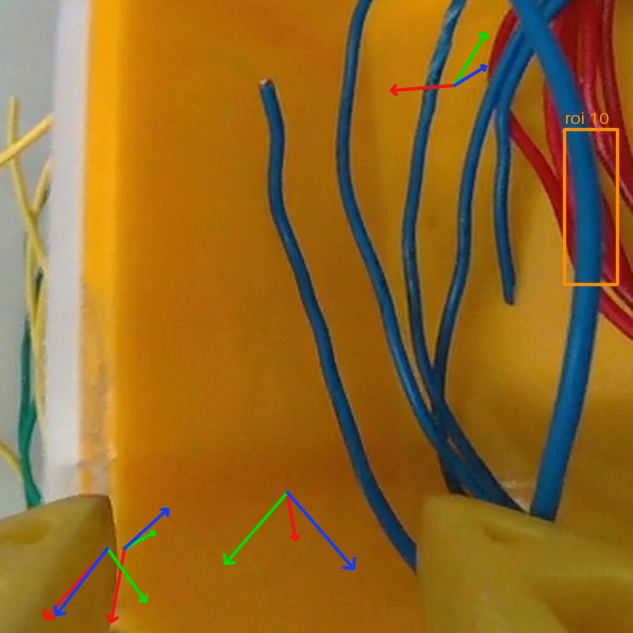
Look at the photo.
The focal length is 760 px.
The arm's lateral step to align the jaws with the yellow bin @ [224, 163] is 0.007 metres left.
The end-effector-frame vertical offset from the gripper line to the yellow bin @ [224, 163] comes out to 0.028 metres up.
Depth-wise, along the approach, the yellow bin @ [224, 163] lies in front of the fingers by 0.057 metres.
